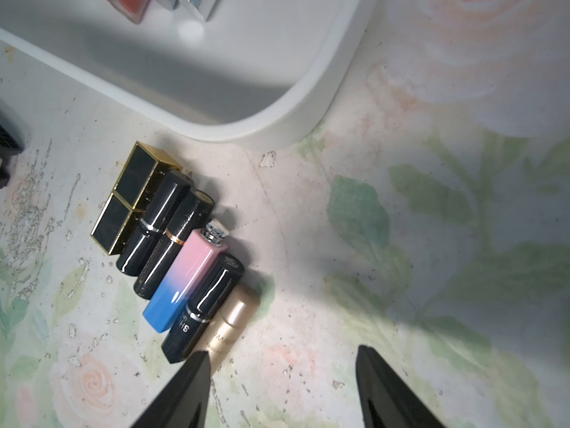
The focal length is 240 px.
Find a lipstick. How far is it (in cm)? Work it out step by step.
Position in the image: (208, 297)
Edges: (166, 357), (234, 257)
Apparent size = sqrt((234 - 166)^2 + (357 - 257)^2) = 121 px
True size: about 7.6 cm
Distance = focal length * true size / apparent size = 240 * 7.6 / 121 = 15.1 cm
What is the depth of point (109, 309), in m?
0.197
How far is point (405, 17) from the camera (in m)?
0.134
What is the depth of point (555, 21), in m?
0.116
